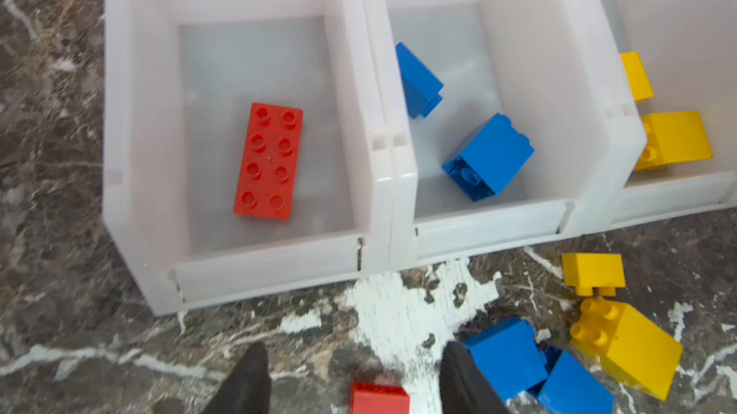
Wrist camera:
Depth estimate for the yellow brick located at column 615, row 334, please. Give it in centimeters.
The depth is 20.8 centimeters.
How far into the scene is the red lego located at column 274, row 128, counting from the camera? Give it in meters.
It's roughly 0.223 meters from the lens.
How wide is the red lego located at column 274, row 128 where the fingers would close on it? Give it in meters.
Probably around 0.032 meters.
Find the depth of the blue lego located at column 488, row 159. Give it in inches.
Its depth is about 8.7 inches.
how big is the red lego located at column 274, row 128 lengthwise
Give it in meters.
Estimated 0.063 meters.
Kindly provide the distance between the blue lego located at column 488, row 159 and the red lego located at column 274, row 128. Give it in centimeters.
roughly 13.0 centimeters
